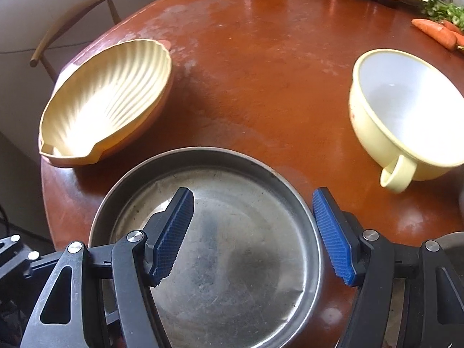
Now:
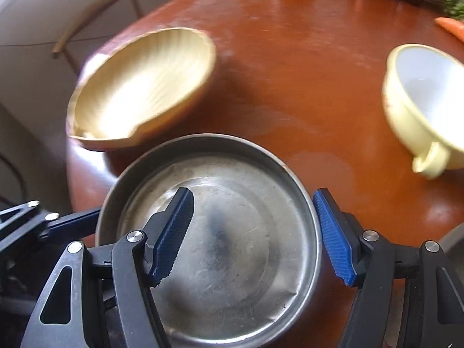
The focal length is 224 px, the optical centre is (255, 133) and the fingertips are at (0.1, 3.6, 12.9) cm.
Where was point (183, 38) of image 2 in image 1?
[146, 50]
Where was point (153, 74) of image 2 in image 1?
[116, 88]
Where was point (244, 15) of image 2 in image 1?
[213, 23]
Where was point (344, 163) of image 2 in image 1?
[305, 176]
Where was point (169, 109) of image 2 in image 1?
[128, 126]
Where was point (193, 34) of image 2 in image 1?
[156, 46]
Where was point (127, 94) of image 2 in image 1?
[92, 108]
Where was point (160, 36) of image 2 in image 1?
[125, 48]
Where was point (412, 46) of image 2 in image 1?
[381, 51]
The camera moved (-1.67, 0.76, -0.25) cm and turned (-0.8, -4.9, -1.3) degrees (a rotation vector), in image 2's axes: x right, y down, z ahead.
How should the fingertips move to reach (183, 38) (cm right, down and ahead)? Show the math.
In image 1: (146, 50)
Lens distortion: too large to triangulate
Depth ~ 20.1 cm
Right of the camera ~ -7.1 cm
Down from the camera ~ -9.4 cm
From the fingertips = (right, down, depth) - fingertips = (-7.1, -9.4, 20.1) - (0.1, 3.6, 12.9) = (-7.2, -13.0, 7.2) cm
Would the fingertips close on that exact spot? no
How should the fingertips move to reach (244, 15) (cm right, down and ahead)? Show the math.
In image 1: (213, 23)
Lens distortion: too large to triangulate
Depth ~ 28.2 cm
Right of the camera ~ -1.4 cm
Down from the camera ~ -16.4 cm
From the fingertips = (right, down, depth) - fingertips = (-1.4, -16.4, 28.2) - (0.1, 3.6, 12.9) = (-1.5, -20.0, 15.3) cm
Would the fingertips close on that exact spot? no
